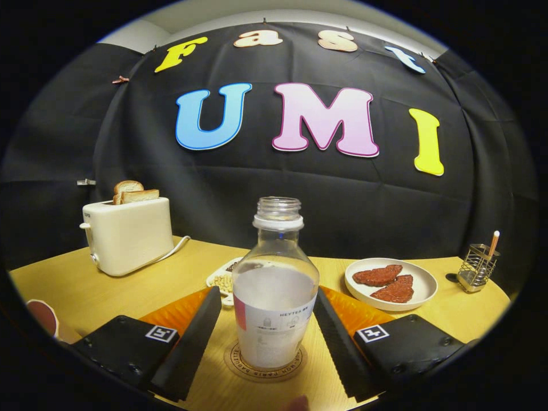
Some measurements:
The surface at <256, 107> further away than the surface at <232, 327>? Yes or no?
yes
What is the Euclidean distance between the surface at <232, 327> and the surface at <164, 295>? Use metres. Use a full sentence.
Between the surface at <232, 327> and the surface at <164, 295>, the distance is 0.135 meters.
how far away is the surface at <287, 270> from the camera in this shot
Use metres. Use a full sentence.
In camera coordinates, the surface at <287, 270> has a depth of 0.098 meters.
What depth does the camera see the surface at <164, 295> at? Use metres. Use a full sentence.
In this image, the depth of the surface at <164, 295> is roughly 0.223 meters.
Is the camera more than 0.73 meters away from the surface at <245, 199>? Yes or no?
no
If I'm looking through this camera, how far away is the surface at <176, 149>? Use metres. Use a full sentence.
The estimated depth of the surface at <176, 149> from the camera is 0.590 meters.
